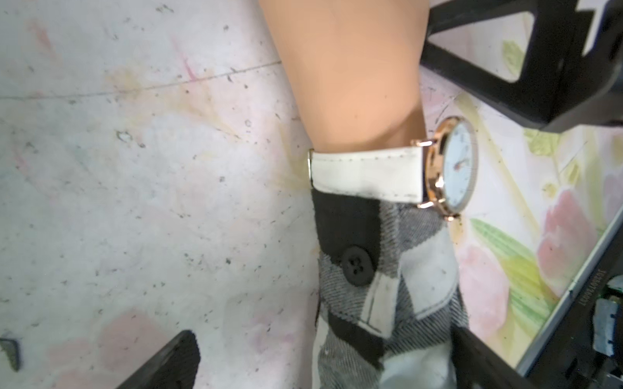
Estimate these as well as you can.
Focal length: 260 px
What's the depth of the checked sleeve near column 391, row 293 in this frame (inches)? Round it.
Estimated at 3 in.
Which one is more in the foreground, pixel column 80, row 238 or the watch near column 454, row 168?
The closer one is the watch near column 454, row 168.
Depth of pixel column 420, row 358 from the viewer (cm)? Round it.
Close to 8 cm.
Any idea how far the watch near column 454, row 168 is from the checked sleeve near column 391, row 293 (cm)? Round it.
4 cm
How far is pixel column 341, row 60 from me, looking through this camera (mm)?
Around 95 mm.
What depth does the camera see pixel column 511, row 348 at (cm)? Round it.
18 cm.
